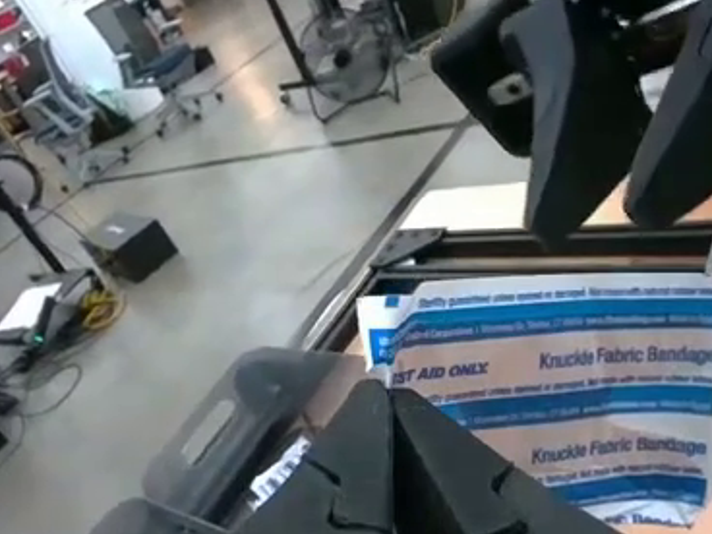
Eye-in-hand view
Relative to the camera, pixel column 279, row 177 sits at a depth of 3.42 m.
The distance between the lens and pixel column 602, row 118 is 0.18 m.
Seen from the camera, pixel column 192, row 178 lies at a depth of 3.88 m.
In this image, the depth of pixel column 117, row 486 is roughly 1.84 m.
Pixel column 231, row 331 sits 2.30 m from the camera.
